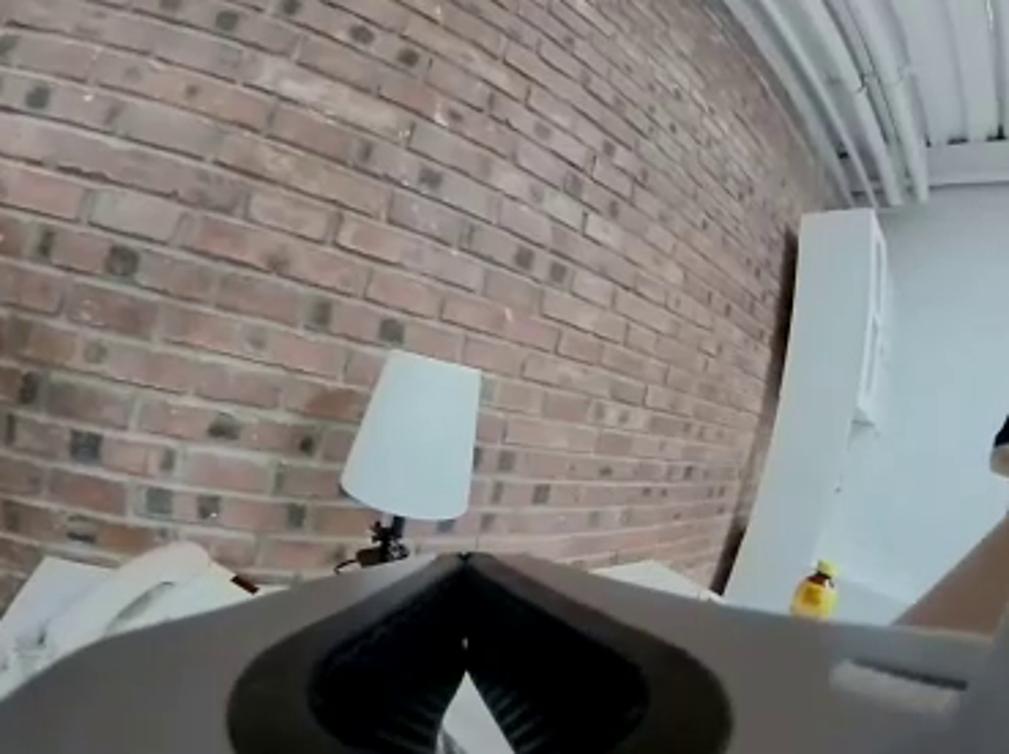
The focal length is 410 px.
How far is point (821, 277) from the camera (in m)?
1.160
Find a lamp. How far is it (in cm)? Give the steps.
Position in the image: (408, 468)
Edges: (350, 455), (472, 468)
Span in the image = √((472 - 350)² + (468 - 455)²) = 123 px
Actual span ≈ 14.2 cm
Distance = focal length × actual span / span in the image = 410 × 14.2 / 123 = 47.3 cm
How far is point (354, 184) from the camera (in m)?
0.541
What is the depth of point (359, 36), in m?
0.514
